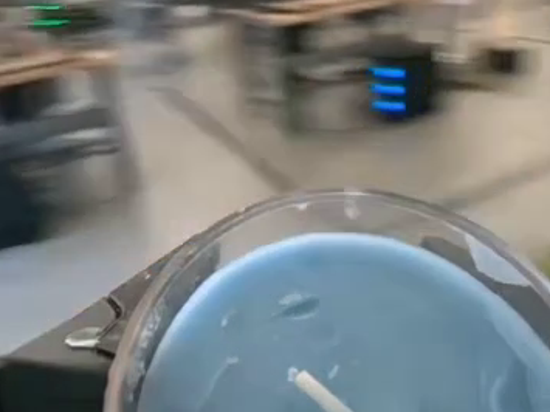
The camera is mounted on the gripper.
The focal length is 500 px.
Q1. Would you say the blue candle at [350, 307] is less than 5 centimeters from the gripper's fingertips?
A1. Yes

